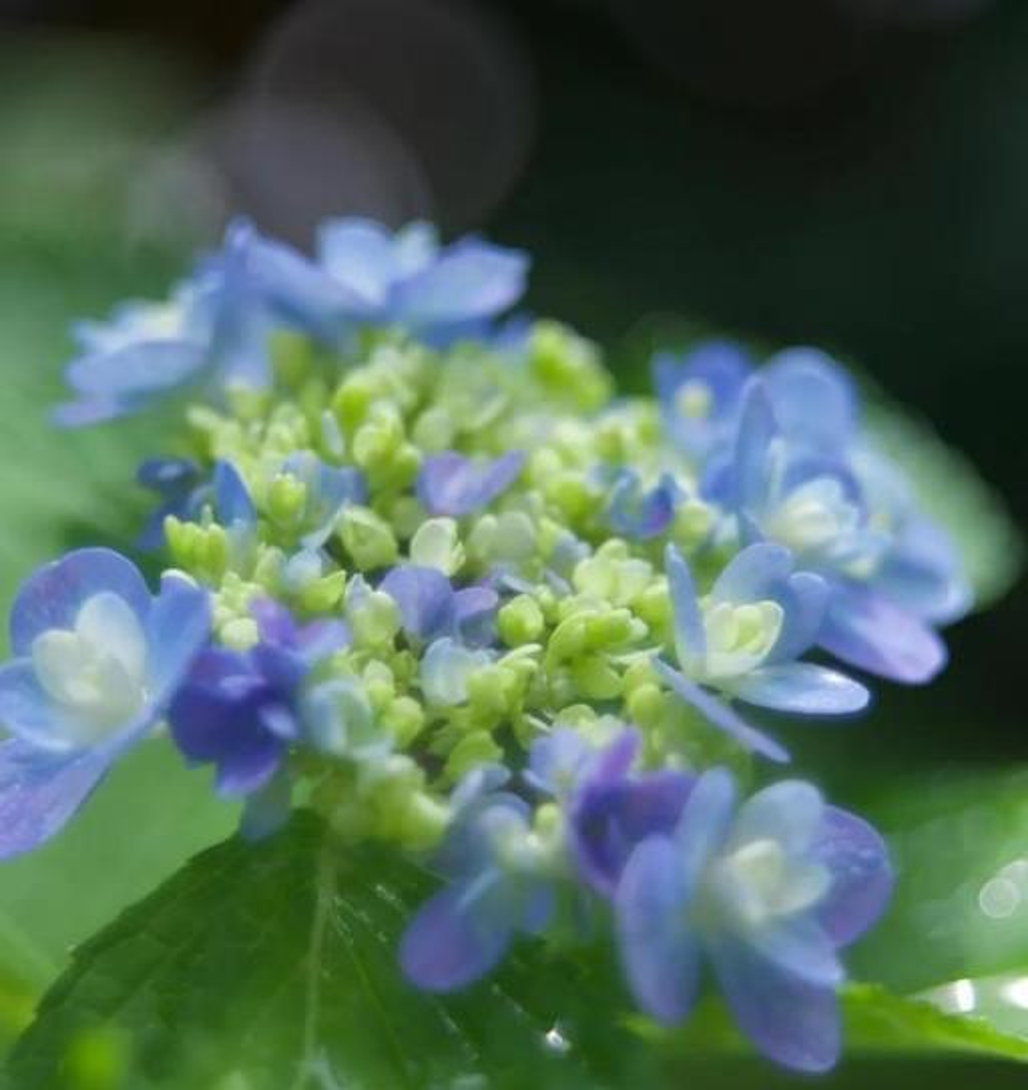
The length of the blue petal at column 657, row 932 is what? Tell me briefly. -> close to 1.5 centimetres
How long is the pale blue floret at column 846, row 522 in actual size? Tell me briefly. -> close to 3.5 centimetres
Which is closer to the camera if you compare the pale blue floret at column 846, row 522 and the flower center at column 95, row 665? Tell me briefly. -> That would be the flower center.
How wide must the gripper open to fit around the flower center at column 95, row 665? Tell me briefly. -> That'd be about 1.0 centimetres.
Could you work out the distance between the pale blue floret at column 846, row 522 and the four-petaled flower at column 751, row 914? Tell me briefly. -> About 6.6 centimetres.
